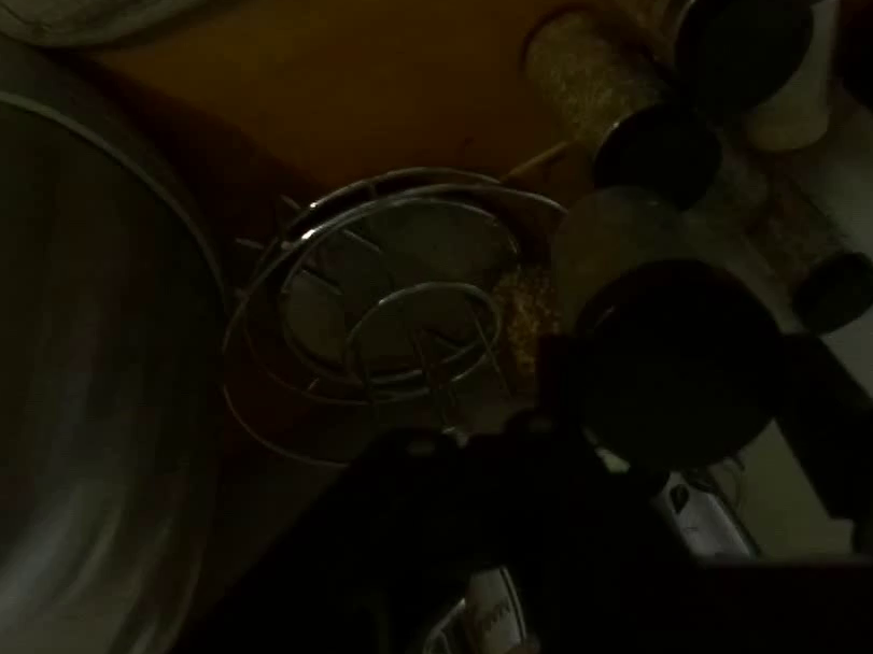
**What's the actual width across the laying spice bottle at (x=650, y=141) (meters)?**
0.03 meters

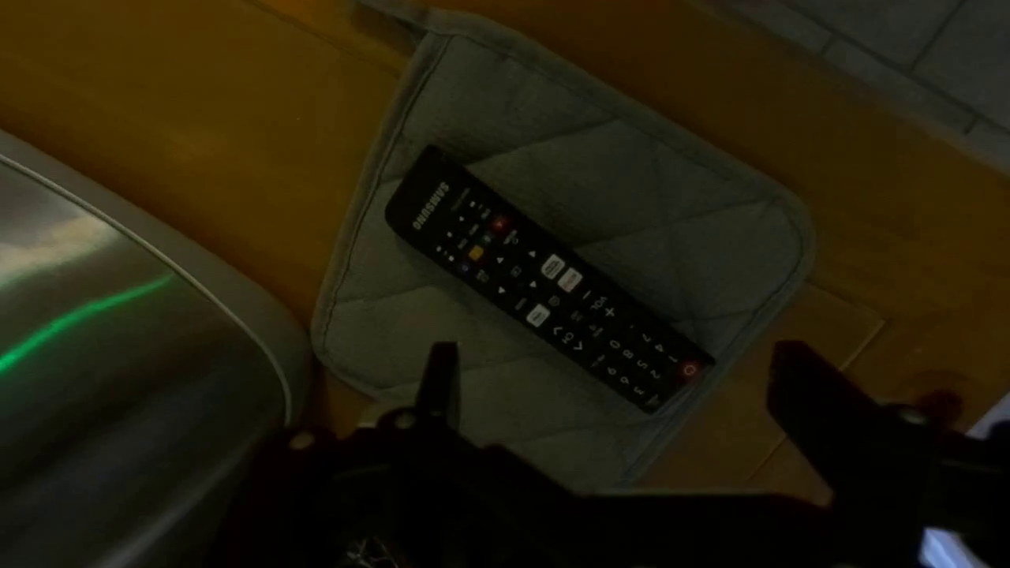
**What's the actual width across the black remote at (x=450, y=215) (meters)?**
0.04 meters

